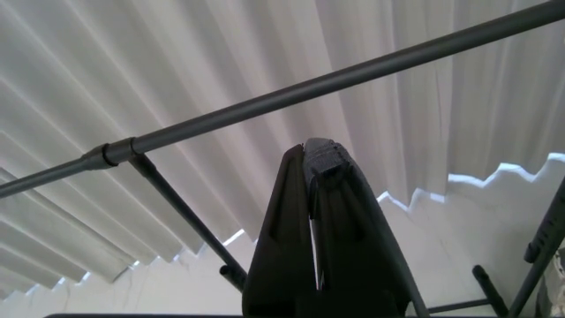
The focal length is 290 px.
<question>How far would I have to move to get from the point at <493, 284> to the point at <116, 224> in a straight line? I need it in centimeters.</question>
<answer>172.9 centimeters</answer>
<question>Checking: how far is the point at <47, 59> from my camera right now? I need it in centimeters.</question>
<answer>93.8 centimeters</answer>
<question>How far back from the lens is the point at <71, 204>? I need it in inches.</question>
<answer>53.8 inches</answer>
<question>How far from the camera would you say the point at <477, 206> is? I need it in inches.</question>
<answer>52.5 inches</answer>
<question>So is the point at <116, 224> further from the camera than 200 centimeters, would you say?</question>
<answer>No</answer>
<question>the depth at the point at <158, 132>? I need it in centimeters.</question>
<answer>36.9 centimeters</answer>
